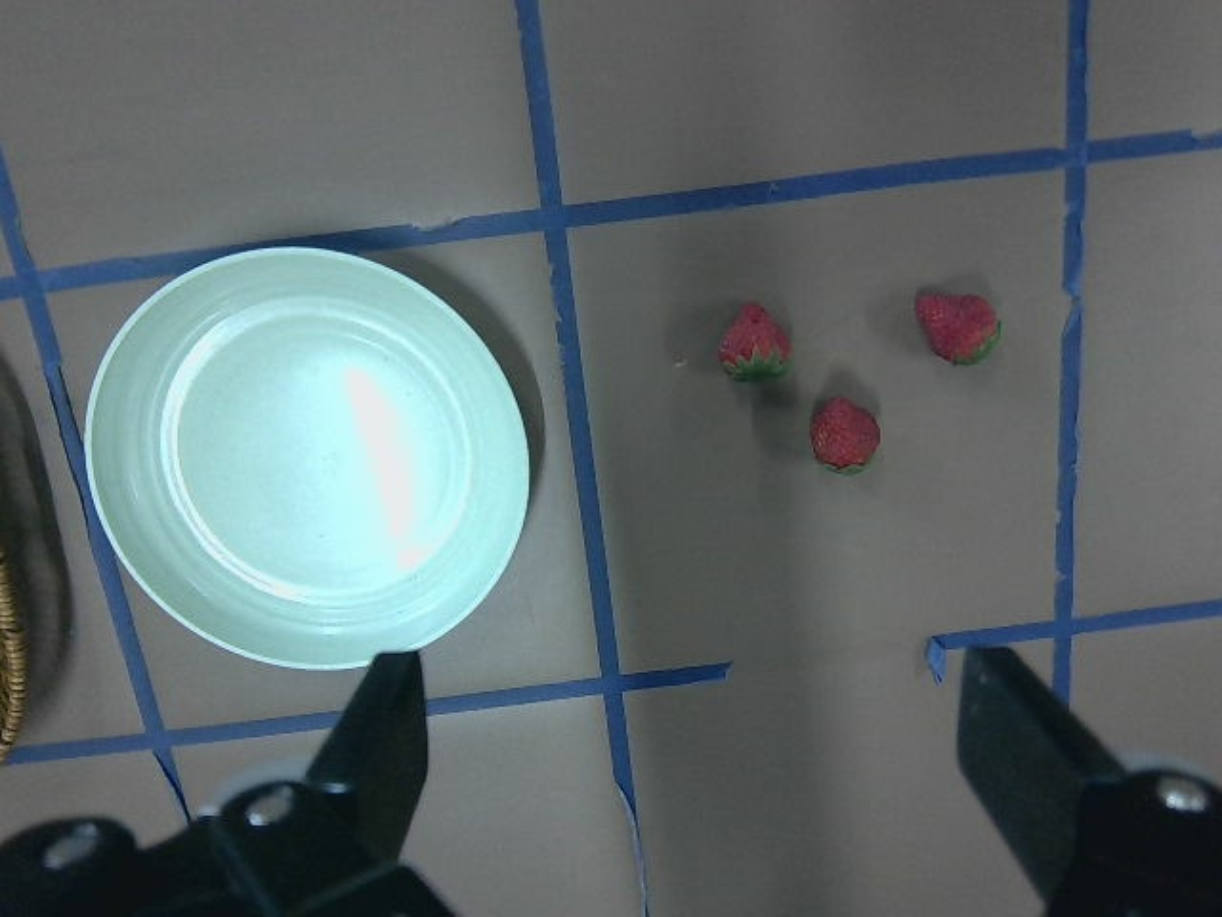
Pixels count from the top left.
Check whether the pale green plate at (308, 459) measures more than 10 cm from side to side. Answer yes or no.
yes
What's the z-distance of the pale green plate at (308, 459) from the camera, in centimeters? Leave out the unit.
42.1
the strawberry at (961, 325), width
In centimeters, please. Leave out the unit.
3.2
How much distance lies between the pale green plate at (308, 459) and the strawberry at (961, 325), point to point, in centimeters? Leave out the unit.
30.6
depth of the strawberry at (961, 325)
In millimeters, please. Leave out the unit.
396
